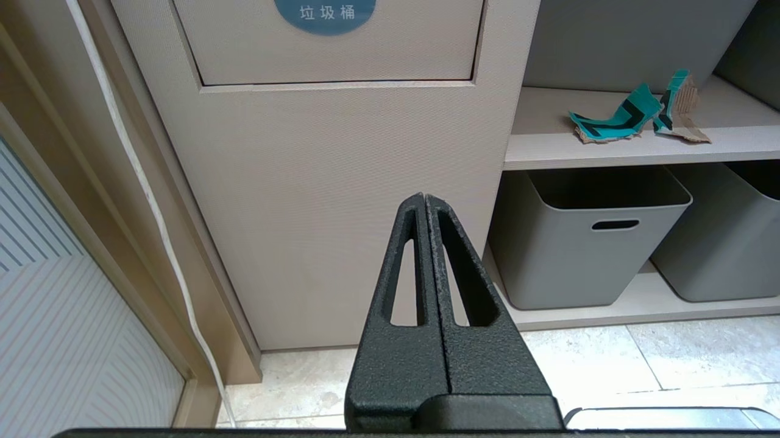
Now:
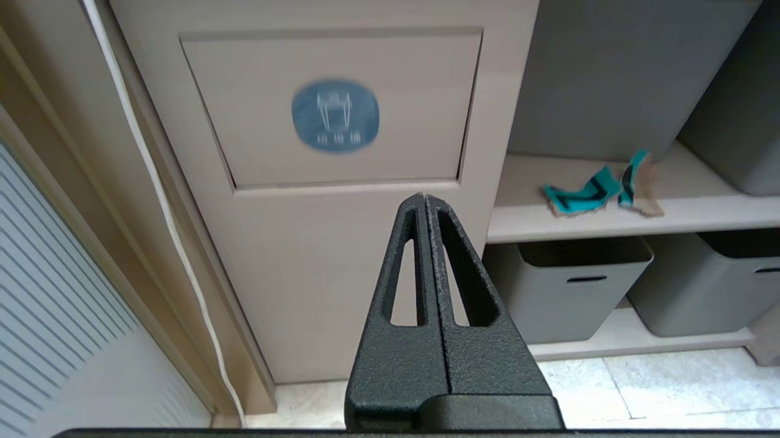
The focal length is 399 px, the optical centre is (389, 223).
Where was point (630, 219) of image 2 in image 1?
[671, 145]
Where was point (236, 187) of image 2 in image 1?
[204, 85]
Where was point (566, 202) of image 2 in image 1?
[594, 129]
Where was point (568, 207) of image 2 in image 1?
[597, 134]
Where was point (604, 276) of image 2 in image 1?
[636, 221]
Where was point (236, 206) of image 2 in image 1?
[204, 107]
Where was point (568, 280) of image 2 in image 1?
[593, 225]
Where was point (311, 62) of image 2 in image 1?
out of view
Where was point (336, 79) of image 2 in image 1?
out of view
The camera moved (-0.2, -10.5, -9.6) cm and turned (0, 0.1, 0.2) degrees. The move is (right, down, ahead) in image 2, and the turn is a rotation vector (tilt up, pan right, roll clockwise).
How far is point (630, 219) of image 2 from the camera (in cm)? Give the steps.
Same point in image 1: (671, 145)
Lens distortion: small
Without the rotation = (671, 145) rotated by (0, -0.1, -0.2) degrees = (670, 144)
Parallax in y = 144 - 219 = -75 px
Pixels from centre = 144 - 223 = -79 px
Depth = (focal length · move down - pixels from centre · move ahead) / parallax = (399 · (-10.5) - (-79) · (-9.6)) / (-75) = (-4189.5 - 758.4) / (-75) = -4947.9 / (-75) = 66.0 cm
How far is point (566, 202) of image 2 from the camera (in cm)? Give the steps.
Same point in image 1: (594, 129)
Lens distortion: small
Without the rotation = (594, 129) rotated by (0, -0.1, -0.2) degrees = (593, 128)
Parallax in y = 128 - 202 = -74 px
Pixels from centre = 128 - 223 = -95 px
Depth = (focal length · move down - pixels from centre · move ahead) / parallax = (399 · (-10.5) - (-95) · (-9.6)) / (-74) = (-4189.5 - 912) / (-74) = -5101.5 / (-74) = 68.9 cm
